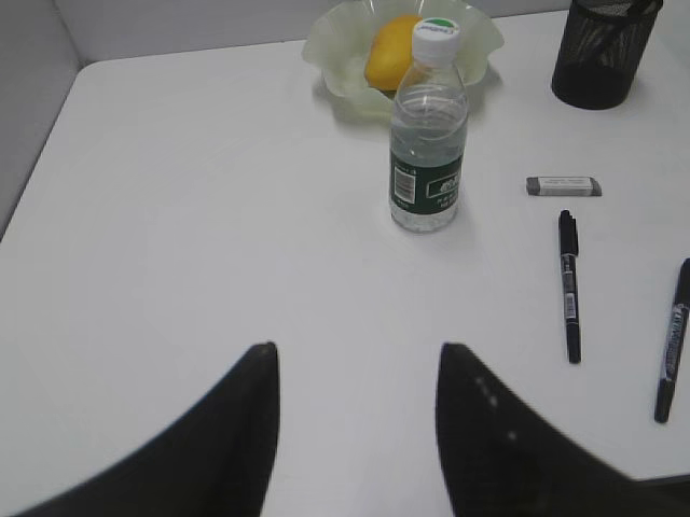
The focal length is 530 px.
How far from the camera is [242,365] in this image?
105 mm

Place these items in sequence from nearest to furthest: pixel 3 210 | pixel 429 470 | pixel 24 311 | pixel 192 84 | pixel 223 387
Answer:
pixel 223 387 → pixel 429 470 → pixel 24 311 → pixel 3 210 → pixel 192 84

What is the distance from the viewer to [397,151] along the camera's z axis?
0.403 m

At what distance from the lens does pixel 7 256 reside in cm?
47.0

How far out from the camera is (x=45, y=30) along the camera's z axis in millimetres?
594

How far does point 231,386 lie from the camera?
96mm

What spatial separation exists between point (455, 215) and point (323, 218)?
116 millimetres

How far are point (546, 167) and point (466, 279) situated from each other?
155 mm

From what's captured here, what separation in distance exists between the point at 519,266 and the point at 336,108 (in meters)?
0.273

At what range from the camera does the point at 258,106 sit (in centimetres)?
59.6

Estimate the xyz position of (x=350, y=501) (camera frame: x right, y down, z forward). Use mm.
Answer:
(3, 157, 321)

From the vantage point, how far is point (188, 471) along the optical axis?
0.232ft

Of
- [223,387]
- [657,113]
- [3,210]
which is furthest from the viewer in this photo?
[657,113]

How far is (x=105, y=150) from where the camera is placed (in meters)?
0.561

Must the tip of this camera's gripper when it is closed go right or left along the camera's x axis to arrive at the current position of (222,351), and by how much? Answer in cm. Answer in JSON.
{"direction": "left", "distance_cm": 9.3}

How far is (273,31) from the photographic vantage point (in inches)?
26.69

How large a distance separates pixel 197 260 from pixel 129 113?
9.77 inches

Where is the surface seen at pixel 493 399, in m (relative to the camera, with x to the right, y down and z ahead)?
(0.025, 0.027, 0.092)

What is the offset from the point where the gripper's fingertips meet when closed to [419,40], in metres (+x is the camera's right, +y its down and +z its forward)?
(0.045, -0.163, 0.220)

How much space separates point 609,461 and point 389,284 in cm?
18.7

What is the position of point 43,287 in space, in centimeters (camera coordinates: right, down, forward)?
(-25.1, 3.9, 44.5)

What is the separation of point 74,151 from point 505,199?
44.0cm

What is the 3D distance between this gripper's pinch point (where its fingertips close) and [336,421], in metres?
0.248

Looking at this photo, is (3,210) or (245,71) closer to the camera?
(3,210)

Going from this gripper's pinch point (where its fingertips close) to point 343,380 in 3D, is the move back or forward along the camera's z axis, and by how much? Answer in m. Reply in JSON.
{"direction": "forward", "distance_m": 0.252}

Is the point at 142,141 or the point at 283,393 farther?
the point at 142,141

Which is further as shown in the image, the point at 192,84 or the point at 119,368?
the point at 192,84
